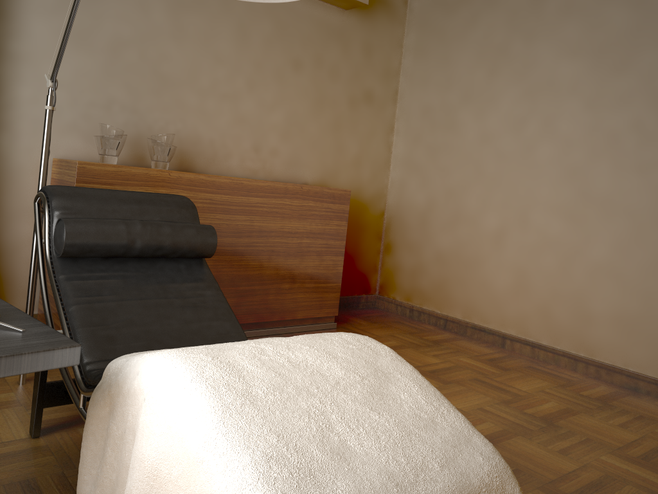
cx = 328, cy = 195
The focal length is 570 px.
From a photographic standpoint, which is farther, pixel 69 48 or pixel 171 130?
pixel 171 130

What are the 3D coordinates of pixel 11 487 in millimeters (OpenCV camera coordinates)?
(-857, 787, 1531)

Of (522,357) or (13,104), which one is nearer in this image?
(13,104)

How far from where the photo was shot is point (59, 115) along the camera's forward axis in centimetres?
290

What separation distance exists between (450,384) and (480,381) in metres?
0.20

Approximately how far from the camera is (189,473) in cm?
101

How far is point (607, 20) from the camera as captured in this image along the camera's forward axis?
3252mm

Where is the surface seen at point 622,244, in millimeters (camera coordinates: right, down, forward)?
(1605, 263, 3099)

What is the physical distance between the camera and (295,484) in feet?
3.05

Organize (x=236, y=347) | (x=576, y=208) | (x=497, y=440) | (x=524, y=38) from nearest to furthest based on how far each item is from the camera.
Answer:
(x=236, y=347) → (x=497, y=440) → (x=576, y=208) → (x=524, y=38)

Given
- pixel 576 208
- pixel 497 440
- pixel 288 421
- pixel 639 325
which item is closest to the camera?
pixel 288 421

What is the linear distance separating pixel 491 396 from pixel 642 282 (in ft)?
3.54

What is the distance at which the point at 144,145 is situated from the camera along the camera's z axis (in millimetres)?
3199

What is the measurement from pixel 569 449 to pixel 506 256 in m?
1.60

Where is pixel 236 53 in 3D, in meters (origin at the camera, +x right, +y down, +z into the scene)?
(-0.57, -0.89, 3.53)

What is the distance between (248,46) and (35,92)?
129 cm

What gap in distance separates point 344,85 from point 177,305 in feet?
8.30

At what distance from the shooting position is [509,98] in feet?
12.2

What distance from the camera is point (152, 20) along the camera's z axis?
125 inches

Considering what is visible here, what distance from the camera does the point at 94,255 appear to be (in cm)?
192

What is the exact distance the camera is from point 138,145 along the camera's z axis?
318 cm

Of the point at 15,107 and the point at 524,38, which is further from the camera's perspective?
the point at 524,38

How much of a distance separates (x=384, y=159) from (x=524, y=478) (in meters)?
2.82
